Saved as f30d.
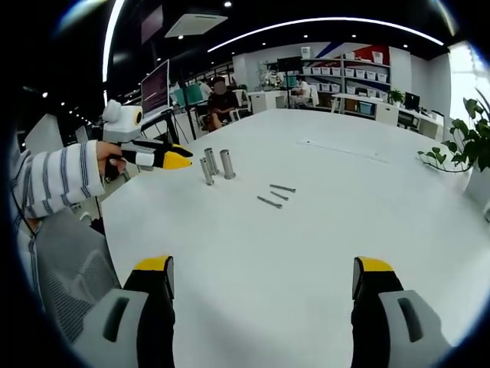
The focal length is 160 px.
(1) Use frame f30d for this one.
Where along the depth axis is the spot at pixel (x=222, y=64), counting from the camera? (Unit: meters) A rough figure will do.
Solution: 4.7 m.
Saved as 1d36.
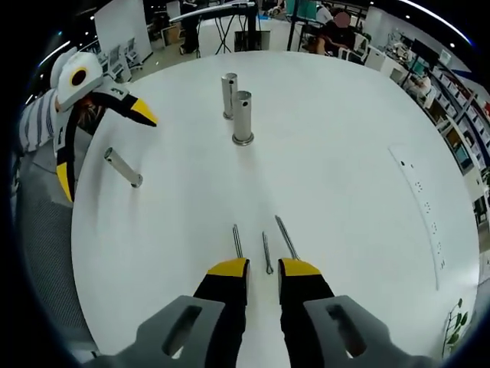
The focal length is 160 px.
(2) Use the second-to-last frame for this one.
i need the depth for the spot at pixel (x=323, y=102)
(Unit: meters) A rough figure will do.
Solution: The spot at pixel (x=323, y=102) sits about 4.4 m away.
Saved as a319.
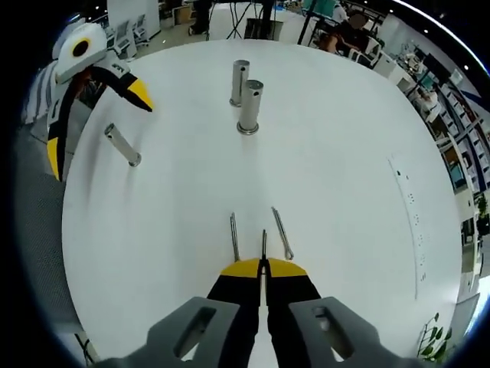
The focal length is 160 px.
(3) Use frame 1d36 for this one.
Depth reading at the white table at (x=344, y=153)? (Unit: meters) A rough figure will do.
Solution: I'd say 0.2 m.
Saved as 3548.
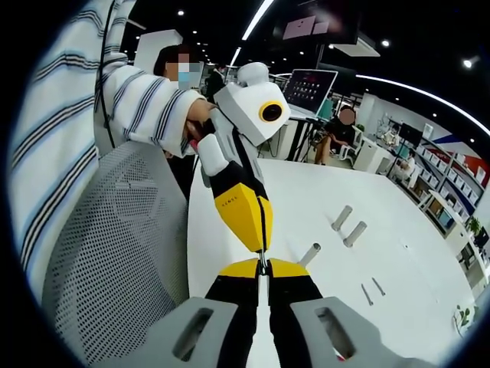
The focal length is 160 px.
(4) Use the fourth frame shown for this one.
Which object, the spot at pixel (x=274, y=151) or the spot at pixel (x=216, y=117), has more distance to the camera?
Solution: The spot at pixel (x=274, y=151), it's more distant.
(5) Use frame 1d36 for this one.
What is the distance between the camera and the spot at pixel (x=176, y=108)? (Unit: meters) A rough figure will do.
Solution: About 0.2 m from the camera.
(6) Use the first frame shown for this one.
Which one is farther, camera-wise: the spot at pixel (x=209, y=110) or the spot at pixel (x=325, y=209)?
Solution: It's the spot at pixel (x=209, y=110).
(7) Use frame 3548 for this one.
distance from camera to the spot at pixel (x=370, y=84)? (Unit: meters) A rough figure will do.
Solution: Approximately 3.7 m.
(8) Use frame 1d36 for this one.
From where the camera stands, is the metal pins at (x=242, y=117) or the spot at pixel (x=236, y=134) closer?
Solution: The metal pins at (x=242, y=117) is nearer.
